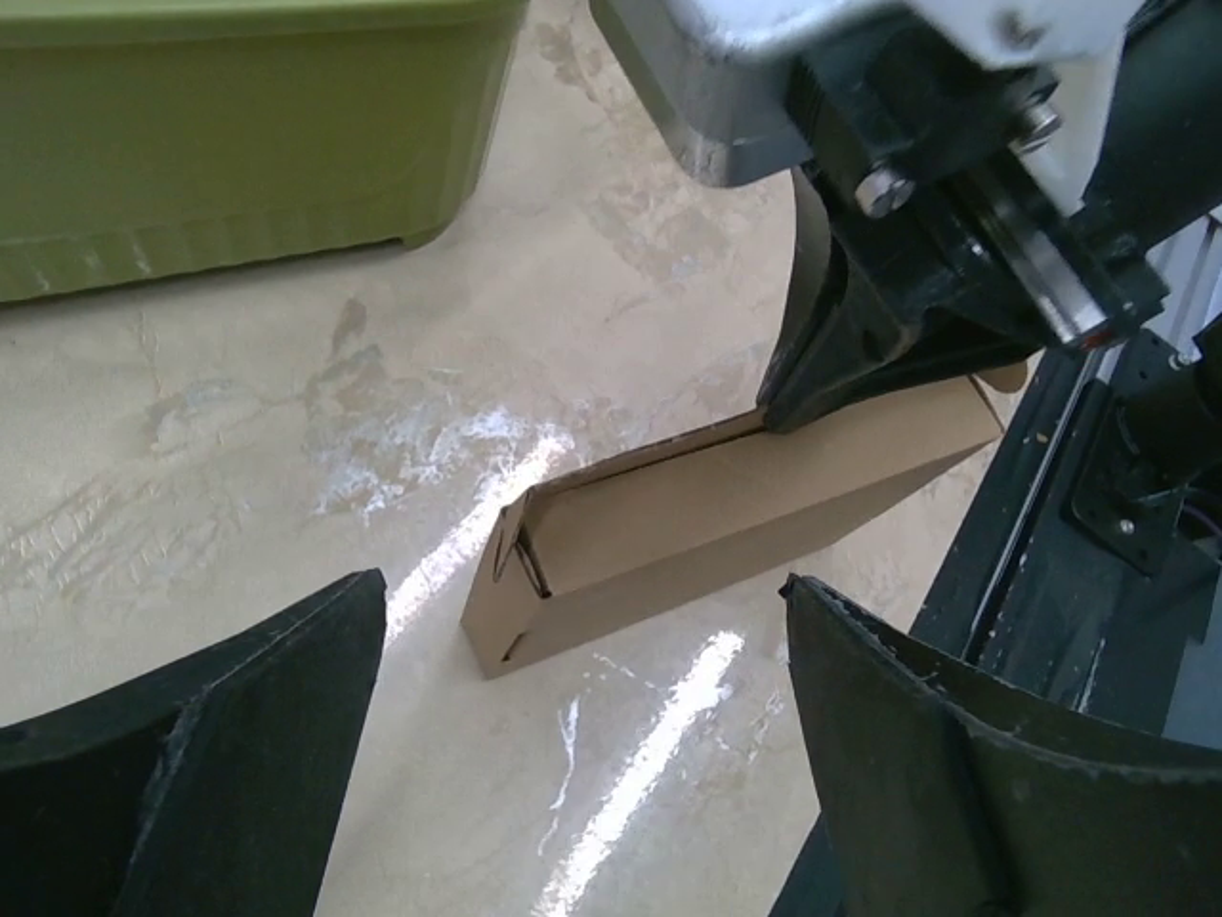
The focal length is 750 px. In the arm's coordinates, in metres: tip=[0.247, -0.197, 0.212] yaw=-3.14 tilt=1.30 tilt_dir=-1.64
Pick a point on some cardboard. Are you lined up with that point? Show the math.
Cardboard: pixel (673, 520)
Going straight down, the gripper lands at: (481, 714)
Offset right in the picture ~ 0.042 m
Offset up in the picture ~ 0.043 m
Picture right, in the arm's axes = (cos(yaw), sin(yaw)) = (cos(-3.14), sin(-3.14)) = (-1.000, -0.002)
Picture up, in the arm's axes = (-sin(yaw), cos(yaw)) = (0.002, -1.000)
Move = offset right * picture right + offset up * picture up = 0.042 * (-1.000, -0.002) + 0.043 * (0.002, -1.000) = (-0.042, -0.043) m
Target = tip + move = (0.247, -0.197) + (-0.042, -0.043) = (0.205, -0.240) m
Distance to move = sqrt((-0.042)**2 + (-0.043)**2) = 0.060 m
Lined up (within 0.02 m)? 0.060 >= 0.02, so no
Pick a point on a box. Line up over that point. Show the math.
Box: pixel (188, 134)
Going straight down, the gripper lands at: (481, 714)
Offset right in the picture ~ -0.132 m
Offset up in the picture ~ 0.179 m
Picture right, in the arm's axes = (cos(yaw), sin(yaw)) = (cos(-3.14), sin(-3.14)) = (-1.000, -0.002)
Picture up, in the arm's axes = (-sin(yaw), cos(yaw)) = (0.002, -1.000)
Move = offset right * picture right + offset up * picture up = -0.132 * (-1.000, -0.002) + 0.179 * (0.002, -1.000) = (0.132, -0.179) m
Target = tip + move = (0.247, -0.197) + (0.132, -0.179) = (0.379, -0.376) m
Distance to move = sqrt(0.132**2 + (-0.179)**2) = 0.222 m
Lined up already (within 0.02 m)? 0.222 >= 0.02, so no
